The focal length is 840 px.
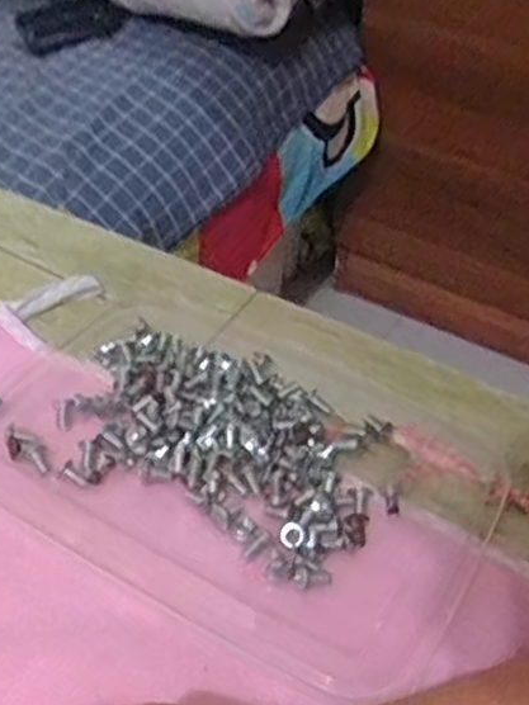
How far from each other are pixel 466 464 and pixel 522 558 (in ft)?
0.18

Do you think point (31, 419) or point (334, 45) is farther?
point (334, 45)

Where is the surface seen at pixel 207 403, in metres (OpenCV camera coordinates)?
(-0.028, 0.026, 0.412)

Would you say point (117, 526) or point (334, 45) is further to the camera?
point (334, 45)

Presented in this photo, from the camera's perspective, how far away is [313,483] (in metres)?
0.38

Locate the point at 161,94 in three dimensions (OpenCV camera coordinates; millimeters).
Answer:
(-115, -287, 942)

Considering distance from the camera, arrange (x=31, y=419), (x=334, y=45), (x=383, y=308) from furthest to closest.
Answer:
(x=383, y=308), (x=334, y=45), (x=31, y=419)

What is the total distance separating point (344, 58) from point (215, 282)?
0.84m

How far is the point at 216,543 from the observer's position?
1.174 feet

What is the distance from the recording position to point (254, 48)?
100.7cm

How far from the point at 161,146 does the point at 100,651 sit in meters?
0.67

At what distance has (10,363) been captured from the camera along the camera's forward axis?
431 mm

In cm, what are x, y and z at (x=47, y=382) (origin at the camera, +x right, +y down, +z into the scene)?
(-11.1, 1.5, 42.4)

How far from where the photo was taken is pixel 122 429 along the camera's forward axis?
39.8cm

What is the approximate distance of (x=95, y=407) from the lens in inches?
16.08

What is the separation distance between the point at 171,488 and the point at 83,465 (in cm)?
4.3

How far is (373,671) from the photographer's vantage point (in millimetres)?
324

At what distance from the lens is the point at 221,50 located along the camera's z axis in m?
1.00

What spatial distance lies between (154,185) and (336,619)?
63.2 centimetres

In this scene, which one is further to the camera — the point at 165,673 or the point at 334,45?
the point at 334,45

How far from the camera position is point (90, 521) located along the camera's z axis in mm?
363

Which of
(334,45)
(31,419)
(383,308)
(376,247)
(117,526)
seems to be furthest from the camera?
(383,308)

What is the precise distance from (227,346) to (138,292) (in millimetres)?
70
